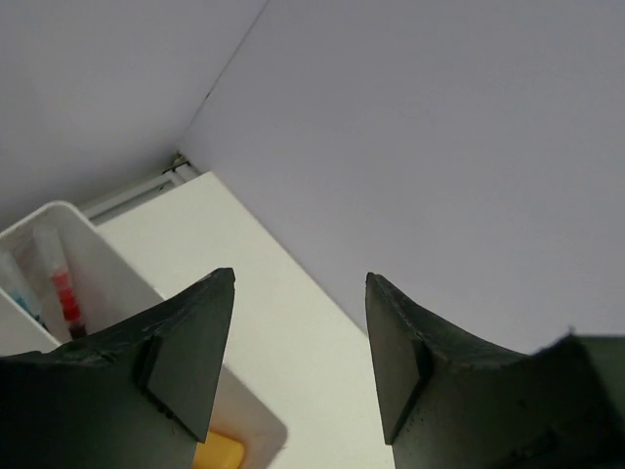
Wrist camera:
For point (x=92, y=316) versus point (x=570, y=298), the deeper object is point (x=570, y=298).
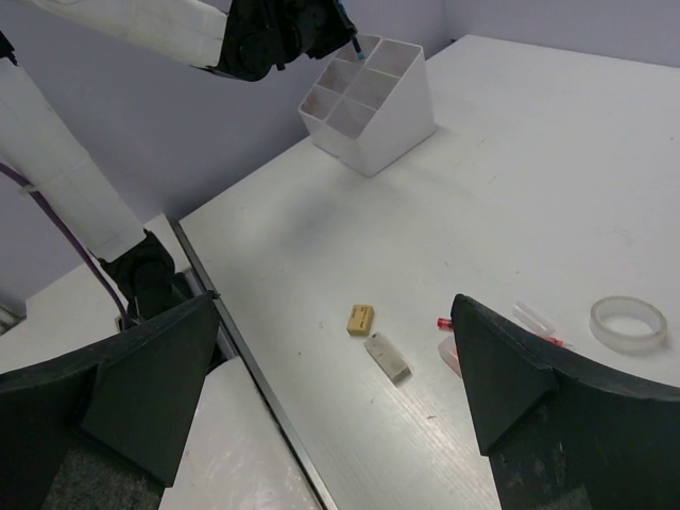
For point (x=182, y=129) versus point (x=660, y=333), the deeper object is point (x=182, y=129).
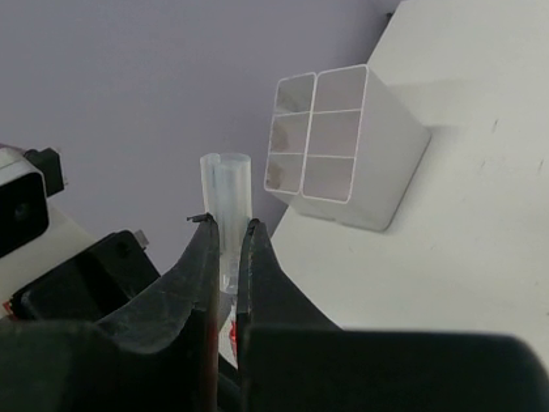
For point (x=229, y=183) versus point (x=186, y=338), the deeper object is point (x=229, y=183).
